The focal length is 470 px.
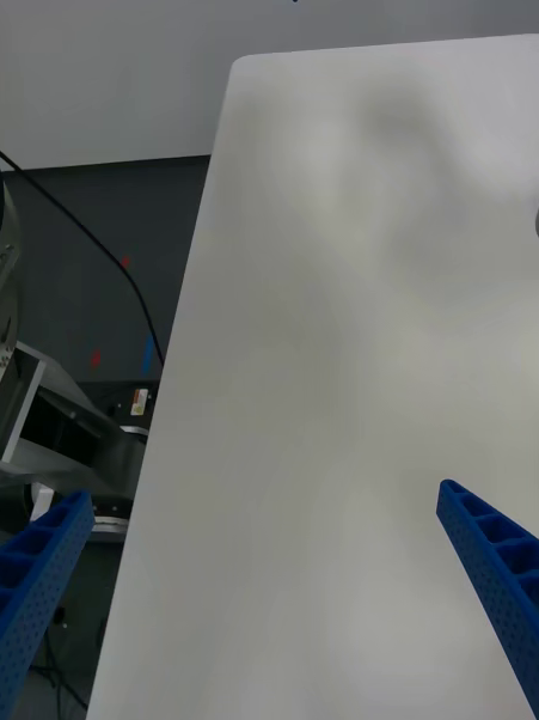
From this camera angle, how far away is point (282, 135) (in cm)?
75.6

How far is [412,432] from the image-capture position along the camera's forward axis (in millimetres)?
443

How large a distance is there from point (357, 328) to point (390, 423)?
119 mm

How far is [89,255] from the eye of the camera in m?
1.742

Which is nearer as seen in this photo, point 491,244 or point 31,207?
point 491,244

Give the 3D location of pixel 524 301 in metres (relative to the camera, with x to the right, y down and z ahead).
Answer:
(0.286, -0.065, 0.527)

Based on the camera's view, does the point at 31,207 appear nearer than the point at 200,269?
No

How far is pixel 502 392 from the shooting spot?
46.2 cm

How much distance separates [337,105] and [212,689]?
834mm

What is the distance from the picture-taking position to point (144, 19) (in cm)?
163.0

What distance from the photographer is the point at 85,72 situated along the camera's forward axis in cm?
177.9

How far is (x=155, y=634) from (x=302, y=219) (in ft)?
1.645

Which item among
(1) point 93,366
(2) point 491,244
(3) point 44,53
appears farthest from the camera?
(3) point 44,53

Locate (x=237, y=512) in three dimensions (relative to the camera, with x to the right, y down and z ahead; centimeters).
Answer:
(-2.8, 13.2, 40.6)

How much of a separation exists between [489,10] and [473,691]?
1.999 m

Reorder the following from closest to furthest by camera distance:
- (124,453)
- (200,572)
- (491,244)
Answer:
(200,572) → (491,244) → (124,453)

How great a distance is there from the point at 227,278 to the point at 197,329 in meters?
0.085

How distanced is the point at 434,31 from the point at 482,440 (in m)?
1.767

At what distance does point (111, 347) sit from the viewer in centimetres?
146.8

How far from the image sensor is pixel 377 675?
332 millimetres

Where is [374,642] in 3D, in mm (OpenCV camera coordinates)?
(78, 210, 344)

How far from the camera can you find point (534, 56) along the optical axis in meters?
0.849

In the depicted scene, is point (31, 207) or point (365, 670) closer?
point (365, 670)
